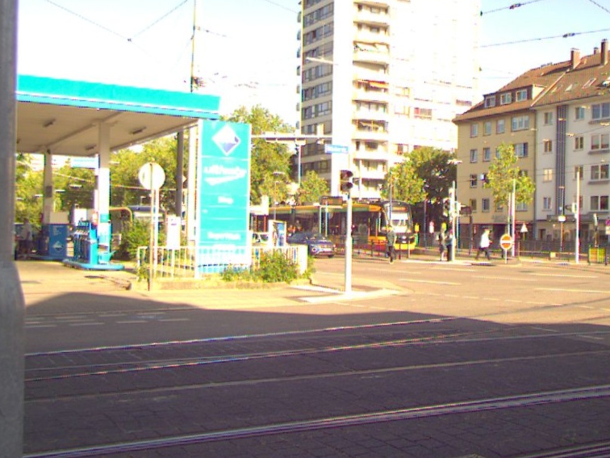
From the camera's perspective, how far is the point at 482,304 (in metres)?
14.5

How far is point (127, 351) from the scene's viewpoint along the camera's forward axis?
863 centimetres

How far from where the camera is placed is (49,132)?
3128 cm

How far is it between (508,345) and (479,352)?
60cm

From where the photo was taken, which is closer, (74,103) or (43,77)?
(43,77)

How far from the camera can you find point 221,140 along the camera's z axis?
65.4ft

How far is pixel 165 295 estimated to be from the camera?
16.3 m

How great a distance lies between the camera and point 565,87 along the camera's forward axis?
253ft

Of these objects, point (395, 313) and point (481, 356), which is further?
point (395, 313)

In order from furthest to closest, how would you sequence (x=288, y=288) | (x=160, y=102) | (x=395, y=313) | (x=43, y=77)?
(x=160, y=102)
(x=43, y=77)
(x=288, y=288)
(x=395, y=313)

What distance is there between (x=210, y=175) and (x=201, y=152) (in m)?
0.61

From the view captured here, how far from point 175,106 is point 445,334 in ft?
50.5

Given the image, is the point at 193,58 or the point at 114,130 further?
the point at 193,58

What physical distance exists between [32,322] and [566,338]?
7.44 meters

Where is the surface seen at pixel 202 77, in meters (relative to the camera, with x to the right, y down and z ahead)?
(-4.15, -5.98, 32.67)

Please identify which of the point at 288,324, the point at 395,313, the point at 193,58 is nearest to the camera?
the point at 288,324

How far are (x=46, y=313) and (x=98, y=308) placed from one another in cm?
111

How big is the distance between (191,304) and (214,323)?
3.98 m

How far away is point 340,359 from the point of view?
815 cm

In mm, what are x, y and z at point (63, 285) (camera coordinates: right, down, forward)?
(-5267, 1181, 17574)

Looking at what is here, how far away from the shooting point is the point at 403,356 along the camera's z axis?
833cm

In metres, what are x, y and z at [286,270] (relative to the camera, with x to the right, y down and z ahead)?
(-0.44, 1.00, 20.18)

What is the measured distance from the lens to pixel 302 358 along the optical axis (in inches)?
321
